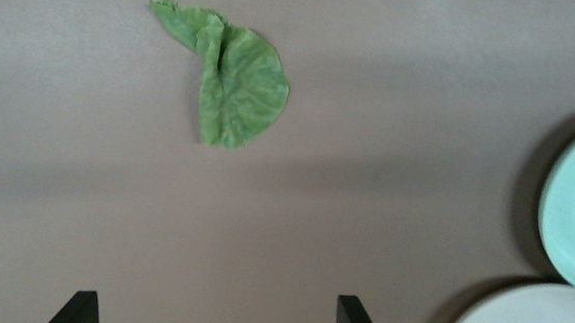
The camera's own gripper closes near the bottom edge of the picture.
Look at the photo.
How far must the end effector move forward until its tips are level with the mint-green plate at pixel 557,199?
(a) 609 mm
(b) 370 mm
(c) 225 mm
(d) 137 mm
c
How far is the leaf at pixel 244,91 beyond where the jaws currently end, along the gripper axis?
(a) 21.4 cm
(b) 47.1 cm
a
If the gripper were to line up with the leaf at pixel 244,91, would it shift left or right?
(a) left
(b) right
b
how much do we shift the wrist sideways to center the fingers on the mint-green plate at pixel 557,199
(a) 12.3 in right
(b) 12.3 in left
a
